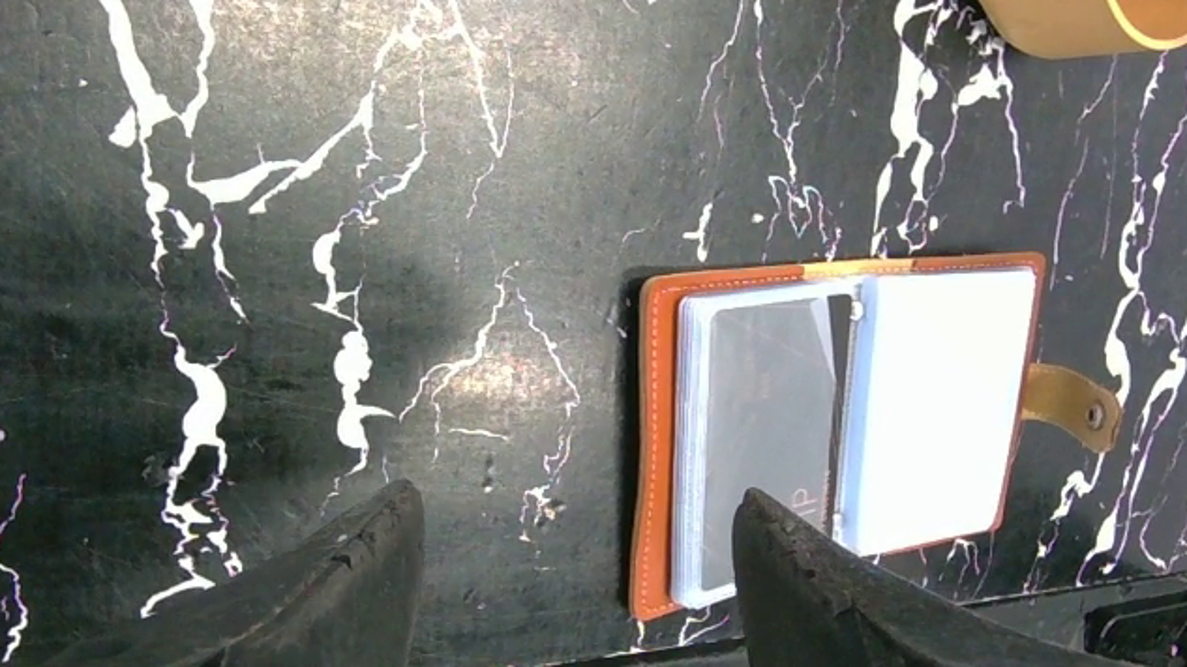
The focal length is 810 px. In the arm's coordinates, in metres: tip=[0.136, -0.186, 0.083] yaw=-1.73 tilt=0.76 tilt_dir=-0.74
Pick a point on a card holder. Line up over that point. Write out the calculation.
Card holder: pixel (653, 441)
Spot straight below the gripper: (453, 415)
Offset right in the picture ≈ 0.055 m
Offset up in the picture ≈ -0.012 m
Picture right, in the arm's axes = (cos(yaw), sin(yaw)) = (cos(-1.73), sin(-1.73)) = (-0.159, -0.987)
Picture up, in the arm's axes = (-sin(yaw), cos(yaw)) = (0.987, -0.159)
Move = offset right × picture right + offset up × picture up = 0.055 × (-0.159, -0.987) + (-0.012) × (0.987, -0.159) = (-0.021, -0.052) m
New position = tip + move = (0.136, -0.186) + (-0.021, -0.052) = (0.115, -0.238) m
Length of the move = √((-0.021)² + (-0.052)²) = 0.056 m
Lined up already (within 0.02 m)? 0.056 ≥ 0.02, so no
